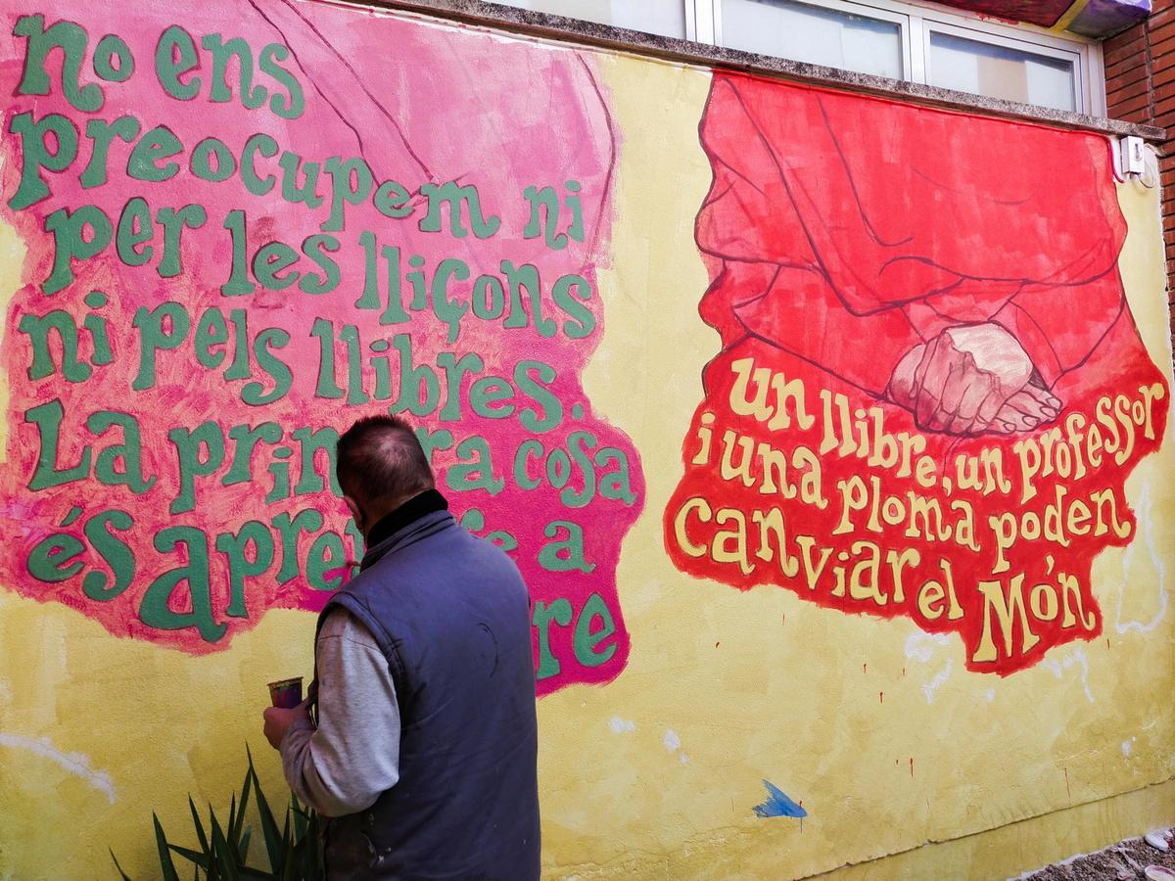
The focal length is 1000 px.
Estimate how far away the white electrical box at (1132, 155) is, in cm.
478.1
